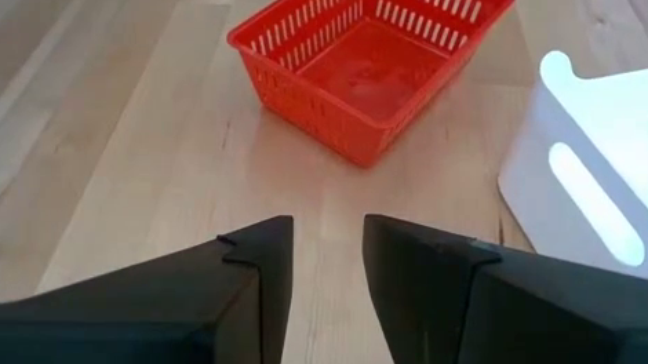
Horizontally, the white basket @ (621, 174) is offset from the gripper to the right.
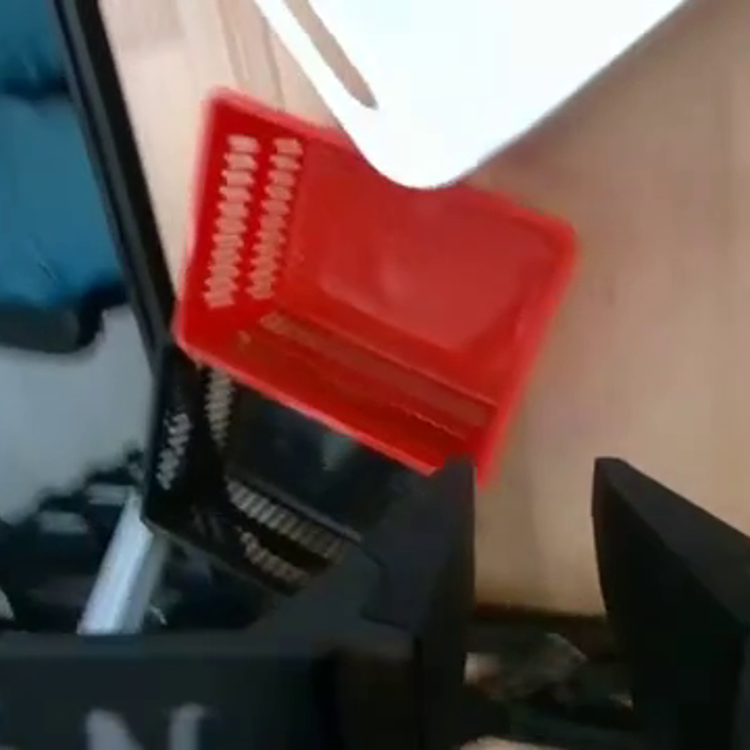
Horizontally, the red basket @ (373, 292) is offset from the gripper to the left.
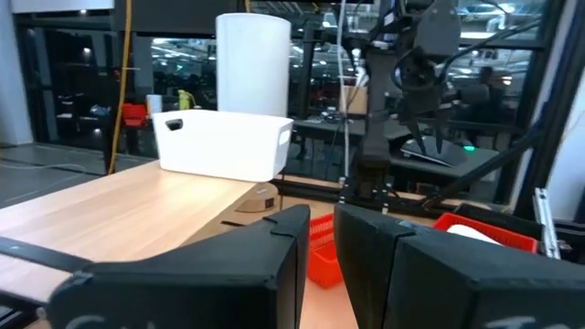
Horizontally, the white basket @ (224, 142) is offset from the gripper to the left.
